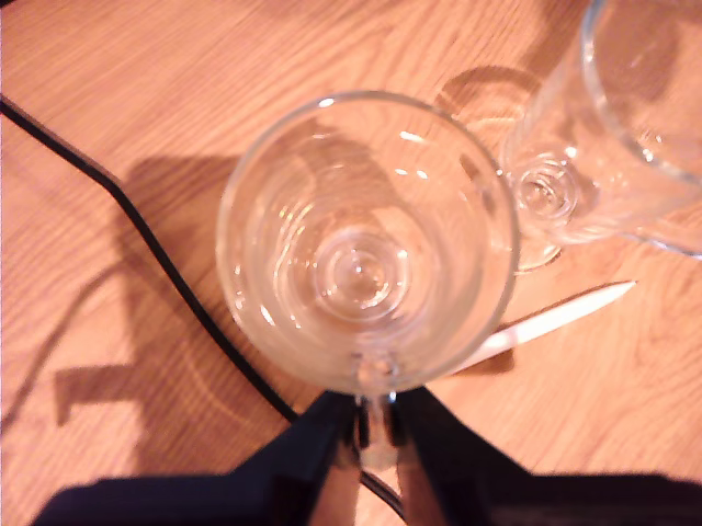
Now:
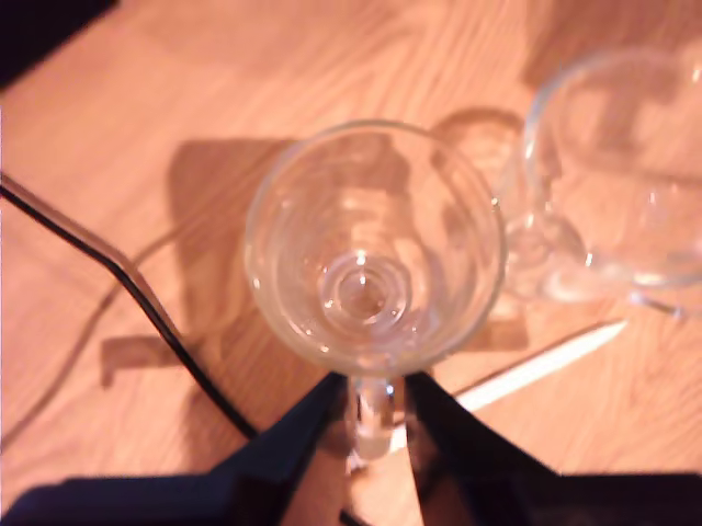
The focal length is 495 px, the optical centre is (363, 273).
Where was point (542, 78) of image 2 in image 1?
[556, 45]
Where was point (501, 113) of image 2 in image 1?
[517, 75]
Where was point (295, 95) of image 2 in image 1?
[311, 39]
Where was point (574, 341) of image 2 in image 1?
[582, 299]
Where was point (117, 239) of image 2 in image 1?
[117, 167]
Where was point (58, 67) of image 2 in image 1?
out of view
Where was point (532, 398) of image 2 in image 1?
[539, 353]
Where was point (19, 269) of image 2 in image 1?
[7, 190]
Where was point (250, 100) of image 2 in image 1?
[265, 39]
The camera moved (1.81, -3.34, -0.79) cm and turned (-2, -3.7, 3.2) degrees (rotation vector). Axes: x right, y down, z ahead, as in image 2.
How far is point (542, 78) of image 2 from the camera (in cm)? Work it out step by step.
Same point in image 1: (556, 45)
Lens distortion: small
Corrected for the turn = (556, 45) rotated by (2, 3.7, -3.2) degrees = (583, 5)
Shift in y = 5 − 78 = -73 px
Pixels from centre = 5 − 273 = -268 px
Depth = (focal length × move down − pixels from centre × move ahead) ÷ shift = (495 × (-3.34) − (-268) × (-0.79)) ÷ (-73) = (-1653.3 − 211.72) ÷ (-73) = -1865.02 ÷ (-73) = 25.5 cm
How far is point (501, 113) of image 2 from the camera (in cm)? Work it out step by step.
Same point in image 1: (517, 75)
Lens distortion: small
Corrected for the turn = (517, 75) rotated by (2, 3.7, -3.2) degrees = (543, 40)
Shift in y = 40 − 113 = -73 px
Pixels from centre = 40 − 273 = -233 px
Depth = (focal length × move down − pixels from centre × move ahead) ÷ shift = (495 × (-3.34) − (-233) × (-0.79)) ÷ (-73) = (-1653.3 − 184.07) ÷ (-73) = -1837.37 ÷ (-73) = 25.2 cm
